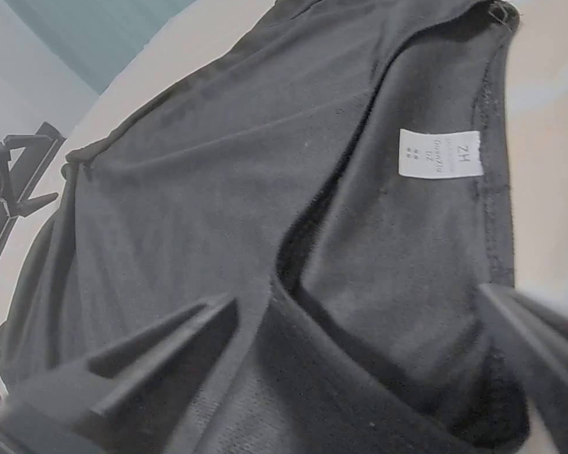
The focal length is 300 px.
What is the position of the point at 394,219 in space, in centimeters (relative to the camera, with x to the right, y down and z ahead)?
(3.9, -0.2, 10.2)

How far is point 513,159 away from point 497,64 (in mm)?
52

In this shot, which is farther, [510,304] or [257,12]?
[257,12]

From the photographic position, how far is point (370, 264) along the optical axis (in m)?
0.102

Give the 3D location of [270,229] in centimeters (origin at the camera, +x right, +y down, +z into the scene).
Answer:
(-0.6, 0.1, 14.0)

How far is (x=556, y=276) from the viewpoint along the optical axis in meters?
0.062

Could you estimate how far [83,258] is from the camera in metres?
0.268

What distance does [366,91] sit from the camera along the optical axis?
13.7cm

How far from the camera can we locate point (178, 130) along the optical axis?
26.9cm

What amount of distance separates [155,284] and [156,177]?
4.09 inches

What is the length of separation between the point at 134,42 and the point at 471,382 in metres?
2.307

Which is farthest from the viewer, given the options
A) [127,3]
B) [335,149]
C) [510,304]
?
[127,3]

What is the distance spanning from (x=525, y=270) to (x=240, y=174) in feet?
0.482

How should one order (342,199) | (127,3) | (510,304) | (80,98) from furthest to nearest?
1. (80,98)
2. (127,3)
3. (342,199)
4. (510,304)

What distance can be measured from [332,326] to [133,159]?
29.2cm

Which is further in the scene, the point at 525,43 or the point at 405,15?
the point at 405,15

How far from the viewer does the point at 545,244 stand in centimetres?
6.7

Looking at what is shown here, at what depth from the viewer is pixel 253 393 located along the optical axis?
104 mm

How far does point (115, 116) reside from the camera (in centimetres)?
53.4

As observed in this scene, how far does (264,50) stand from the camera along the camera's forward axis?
0.228 metres

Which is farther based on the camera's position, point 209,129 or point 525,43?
point 209,129

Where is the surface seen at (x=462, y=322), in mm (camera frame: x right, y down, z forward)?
(48, 30, 76)

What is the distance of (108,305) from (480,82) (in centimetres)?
25.5
